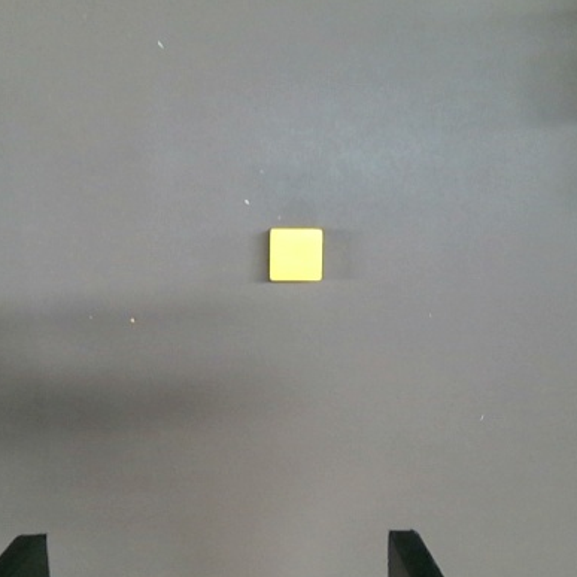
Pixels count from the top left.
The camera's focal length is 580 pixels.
left shift needed to align gripper with the small bright yellow cube?
Answer:
no
Measure how far the small bright yellow cube sits above or below the gripper's centerline in the wrist view. A rough figure will do.
Answer:
up by 95 mm
Depth reading at the small bright yellow cube? A rough figure will do.
Answer:
about 548 mm
